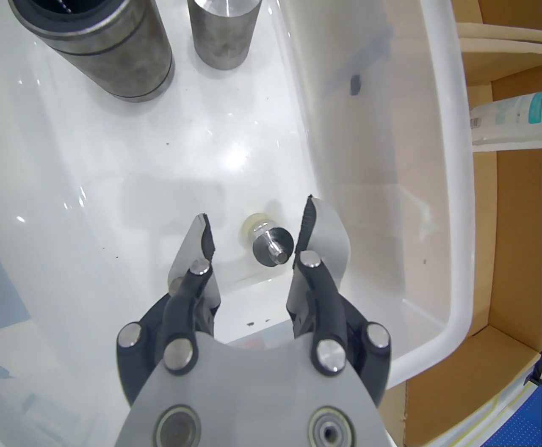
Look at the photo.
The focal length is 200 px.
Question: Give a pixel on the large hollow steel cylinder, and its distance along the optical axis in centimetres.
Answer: <105, 47>, 7.8 cm

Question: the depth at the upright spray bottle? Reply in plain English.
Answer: I don't see any upright spray bottle in this image.

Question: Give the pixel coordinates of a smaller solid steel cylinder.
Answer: <224, 29>

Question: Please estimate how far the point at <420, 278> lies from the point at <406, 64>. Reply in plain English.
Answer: 9.7 cm or so.

